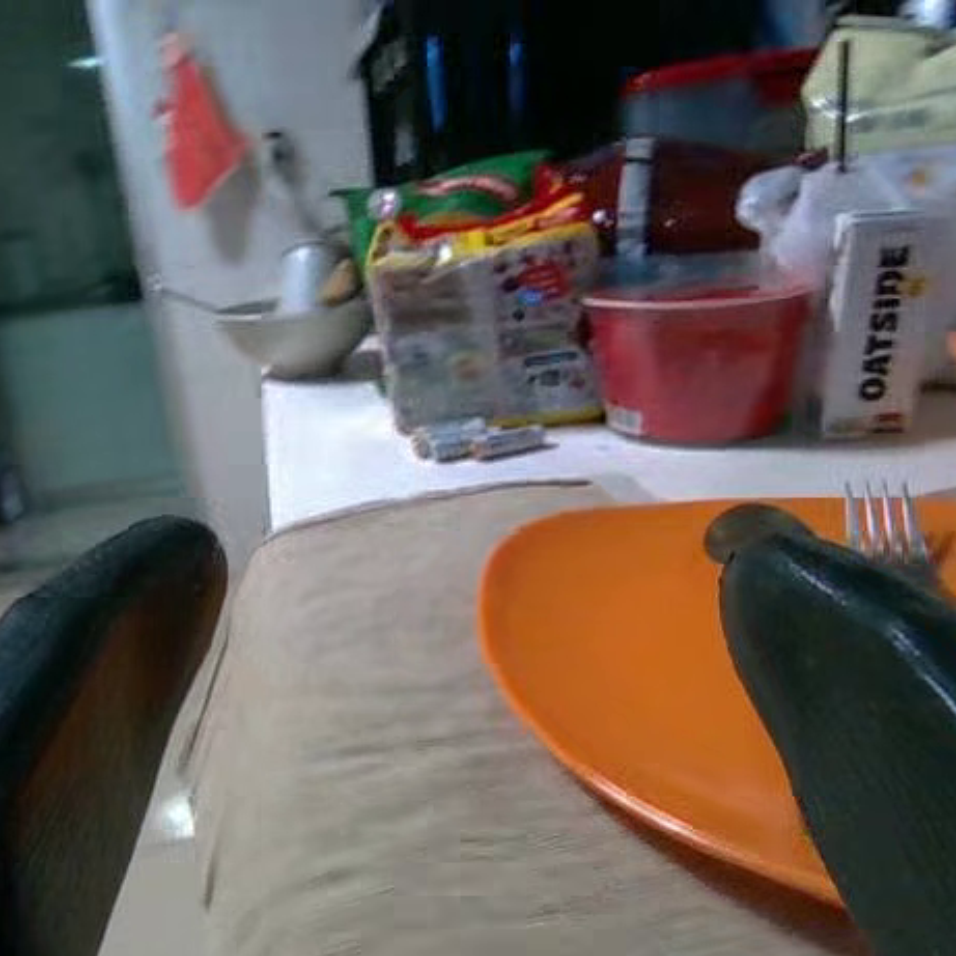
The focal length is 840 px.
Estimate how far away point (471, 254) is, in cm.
51.4
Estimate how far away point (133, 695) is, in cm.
7.8
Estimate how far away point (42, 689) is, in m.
0.065
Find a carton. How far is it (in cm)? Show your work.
Location: (886, 320)
Edges: (867, 433), (887, 210)
Size in the image = √((887 - 867)² + (433 - 210)²) = 224 px
Physical size ≈ 11.4 cm
Distance = focal length × physical size / size in the image = 840 × 11.4 / 224 = 42.8 cm
